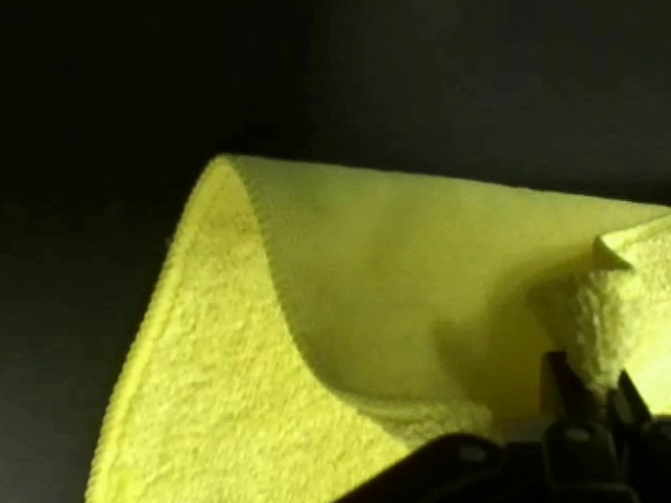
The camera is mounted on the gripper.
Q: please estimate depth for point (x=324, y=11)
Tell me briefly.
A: Depth: 8.9 inches.
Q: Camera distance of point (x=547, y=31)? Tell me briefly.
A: Roughly 9.5 inches.
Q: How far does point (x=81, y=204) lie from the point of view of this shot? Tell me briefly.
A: It's 8.6 inches away.
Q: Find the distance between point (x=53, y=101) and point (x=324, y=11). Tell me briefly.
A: They're about 3.1 inches apart.
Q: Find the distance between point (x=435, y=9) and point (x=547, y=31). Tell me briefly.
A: It comes to 1.5 inches.
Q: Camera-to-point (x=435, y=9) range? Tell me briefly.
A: Maybe 9.2 inches.
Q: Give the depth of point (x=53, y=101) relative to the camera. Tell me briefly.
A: Looks like 8.4 inches.
